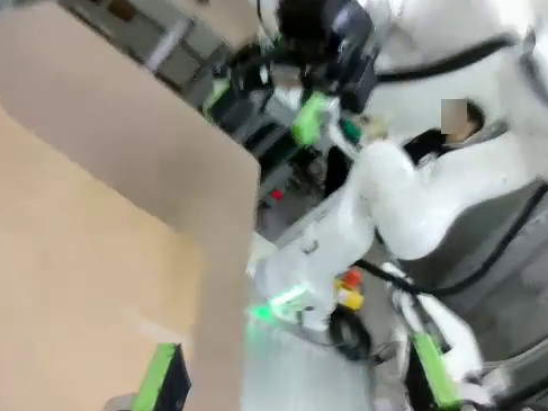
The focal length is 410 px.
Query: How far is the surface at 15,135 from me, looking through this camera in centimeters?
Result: Roughly 33.0 cm.
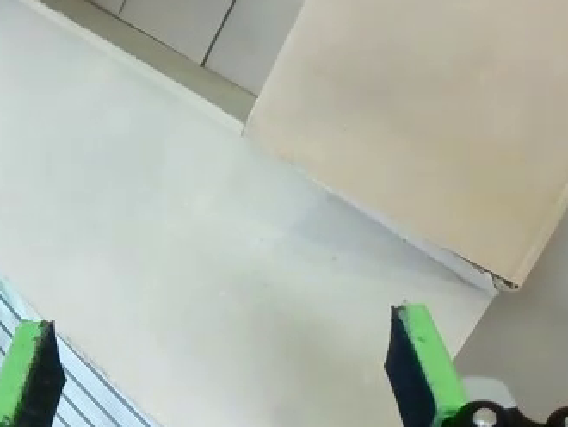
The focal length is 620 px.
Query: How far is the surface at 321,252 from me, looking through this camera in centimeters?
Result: Roughly 25.8 cm.
